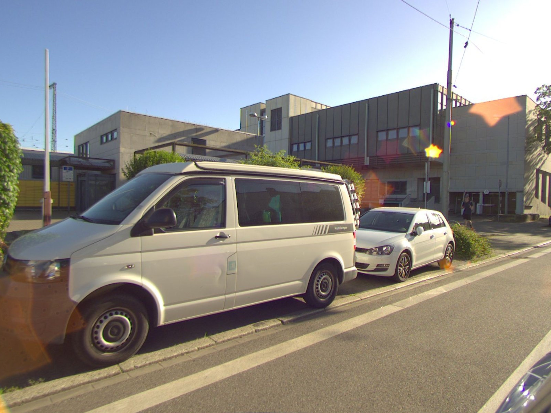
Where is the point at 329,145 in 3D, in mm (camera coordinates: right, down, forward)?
(7144, -7890, 46410)

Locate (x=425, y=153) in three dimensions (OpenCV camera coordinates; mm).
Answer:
(15984, -5492, 37185)

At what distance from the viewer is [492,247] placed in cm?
1154

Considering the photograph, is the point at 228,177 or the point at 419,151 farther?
the point at 419,151

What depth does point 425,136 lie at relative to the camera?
37091 millimetres

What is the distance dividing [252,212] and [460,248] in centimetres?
881

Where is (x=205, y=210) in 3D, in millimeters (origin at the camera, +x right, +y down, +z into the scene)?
(-921, 55, 4456)

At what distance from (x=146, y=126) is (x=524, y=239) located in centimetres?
2234

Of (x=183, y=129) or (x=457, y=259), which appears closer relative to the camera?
(x=457, y=259)

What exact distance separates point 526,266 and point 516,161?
31.0 metres

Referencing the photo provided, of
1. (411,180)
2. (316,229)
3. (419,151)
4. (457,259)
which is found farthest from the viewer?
(411,180)

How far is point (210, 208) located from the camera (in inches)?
174

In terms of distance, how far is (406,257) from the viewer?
710 centimetres

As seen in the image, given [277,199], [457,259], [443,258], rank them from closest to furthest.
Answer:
1. [277,199]
2. [443,258]
3. [457,259]

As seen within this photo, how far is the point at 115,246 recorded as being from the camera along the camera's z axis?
10.4ft

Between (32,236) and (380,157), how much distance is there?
134 ft

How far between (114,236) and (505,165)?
4048 cm

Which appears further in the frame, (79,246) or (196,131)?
(196,131)

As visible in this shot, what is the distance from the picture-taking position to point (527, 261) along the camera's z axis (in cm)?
986

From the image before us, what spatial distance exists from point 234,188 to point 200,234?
2.37 feet

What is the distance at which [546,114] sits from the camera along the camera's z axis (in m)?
31.9

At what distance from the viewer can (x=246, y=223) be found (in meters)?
4.13

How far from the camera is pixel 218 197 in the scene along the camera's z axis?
4.23 meters
